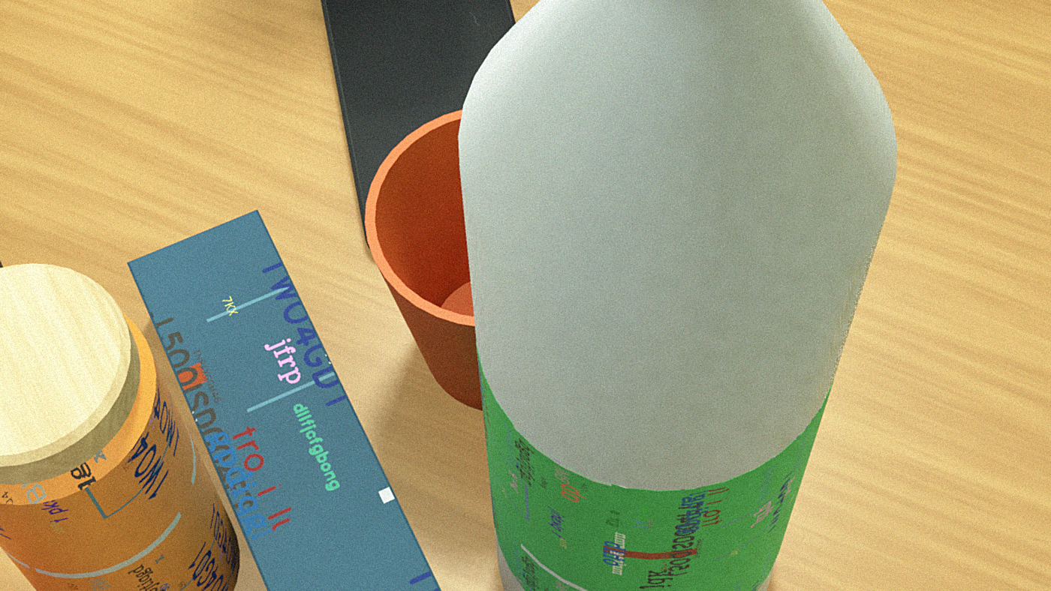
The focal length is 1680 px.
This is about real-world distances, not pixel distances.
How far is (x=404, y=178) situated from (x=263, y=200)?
102mm

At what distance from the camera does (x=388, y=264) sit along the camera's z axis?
19.56 inches

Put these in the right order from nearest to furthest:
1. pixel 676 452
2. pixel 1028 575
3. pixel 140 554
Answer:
pixel 676 452
pixel 140 554
pixel 1028 575

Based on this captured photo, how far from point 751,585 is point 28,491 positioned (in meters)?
0.20

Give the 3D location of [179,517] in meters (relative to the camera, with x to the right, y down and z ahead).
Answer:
(-0.095, 0.061, 0.462)

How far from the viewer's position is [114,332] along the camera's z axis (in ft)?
1.34

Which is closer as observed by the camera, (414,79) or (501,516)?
(501,516)

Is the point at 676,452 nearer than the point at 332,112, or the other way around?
the point at 676,452

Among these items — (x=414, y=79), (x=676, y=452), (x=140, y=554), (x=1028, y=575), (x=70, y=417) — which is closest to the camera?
(x=676, y=452)

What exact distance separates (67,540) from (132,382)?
5.1cm

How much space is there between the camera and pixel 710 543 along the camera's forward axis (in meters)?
0.42

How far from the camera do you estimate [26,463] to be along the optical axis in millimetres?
395

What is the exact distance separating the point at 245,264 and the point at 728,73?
0.29m

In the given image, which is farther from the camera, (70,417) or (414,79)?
(414,79)

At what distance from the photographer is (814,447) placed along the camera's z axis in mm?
557

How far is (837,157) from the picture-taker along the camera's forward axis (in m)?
0.31

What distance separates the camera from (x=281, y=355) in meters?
0.53

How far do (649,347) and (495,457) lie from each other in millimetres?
121

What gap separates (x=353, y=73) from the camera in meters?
0.62

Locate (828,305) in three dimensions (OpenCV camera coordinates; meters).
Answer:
(0.059, 0.002, 0.330)

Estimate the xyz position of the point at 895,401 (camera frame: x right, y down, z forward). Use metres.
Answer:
(0.124, 0.036, 0.564)

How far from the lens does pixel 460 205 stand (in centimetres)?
55.3

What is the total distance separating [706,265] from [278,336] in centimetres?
25.6
